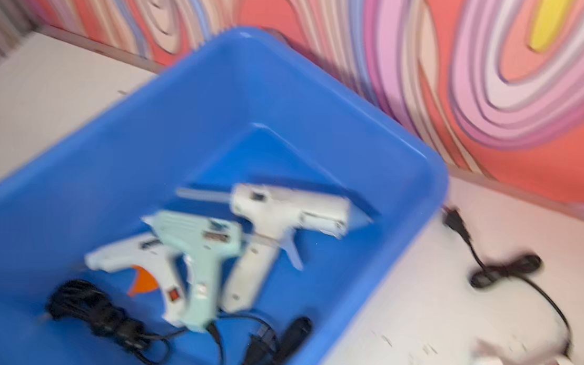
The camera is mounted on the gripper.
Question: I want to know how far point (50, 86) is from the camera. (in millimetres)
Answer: Somewhere near 595 millimetres.

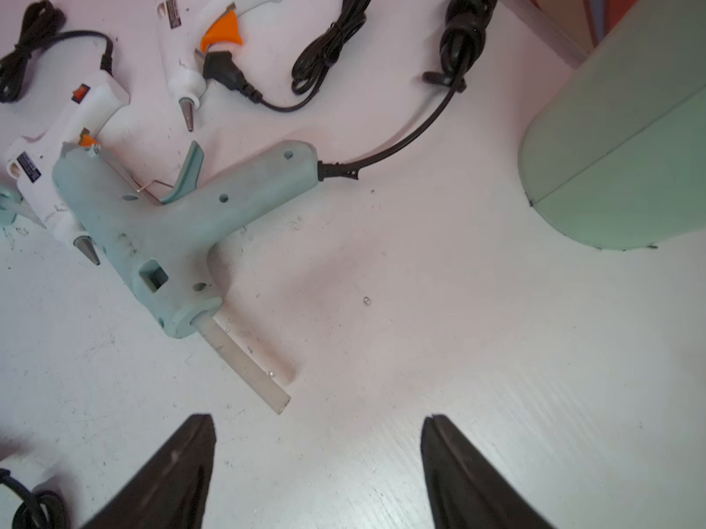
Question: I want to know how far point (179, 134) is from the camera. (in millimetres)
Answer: Somewhere near 231 millimetres.

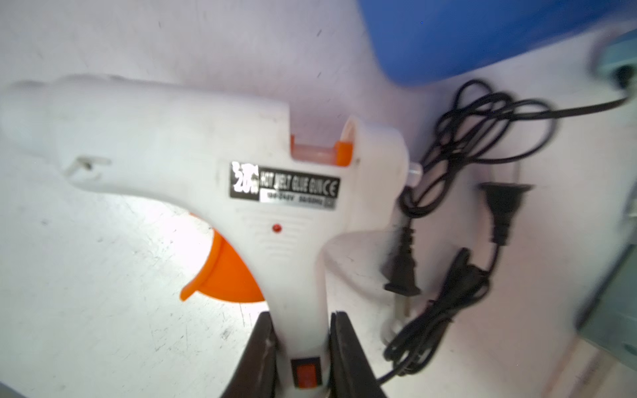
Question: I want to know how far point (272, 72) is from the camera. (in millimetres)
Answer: Somewhere near 134 millimetres.

